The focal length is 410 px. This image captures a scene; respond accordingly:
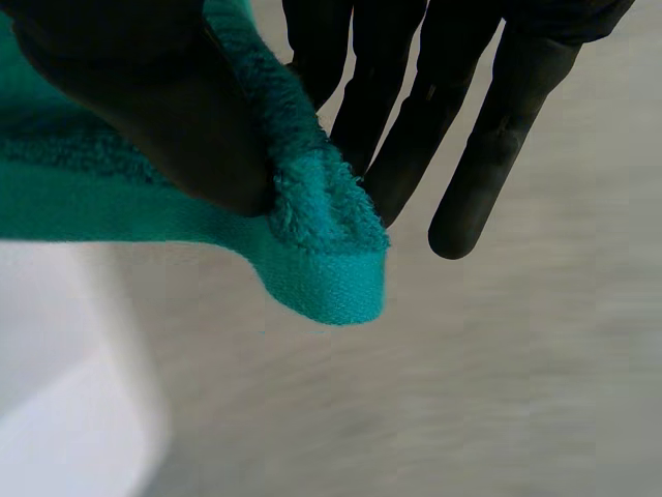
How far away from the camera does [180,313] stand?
550 millimetres

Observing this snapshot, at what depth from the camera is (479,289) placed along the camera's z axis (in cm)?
54.6

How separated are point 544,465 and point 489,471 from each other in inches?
3.17

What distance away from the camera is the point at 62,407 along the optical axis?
0.390 meters

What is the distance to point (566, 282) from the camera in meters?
0.544

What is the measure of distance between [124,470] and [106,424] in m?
0.060

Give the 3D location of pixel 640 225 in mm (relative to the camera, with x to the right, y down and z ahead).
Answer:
(411, -26, 529)

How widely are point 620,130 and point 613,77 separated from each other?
6.6cm

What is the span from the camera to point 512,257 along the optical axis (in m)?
0.539

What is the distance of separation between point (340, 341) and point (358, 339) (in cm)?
2.4

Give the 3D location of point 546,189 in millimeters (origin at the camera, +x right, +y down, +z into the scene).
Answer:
(284, -71, 524)

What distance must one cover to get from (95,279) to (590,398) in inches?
26.83

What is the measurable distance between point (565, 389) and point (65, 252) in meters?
0.669

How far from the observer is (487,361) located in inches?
22.21

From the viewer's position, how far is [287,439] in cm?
57.8

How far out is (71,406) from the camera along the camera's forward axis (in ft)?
1.312

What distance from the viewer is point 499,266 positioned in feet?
1.774

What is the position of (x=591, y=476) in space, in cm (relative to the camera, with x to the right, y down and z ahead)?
(38.8, 34.1, 59.4)
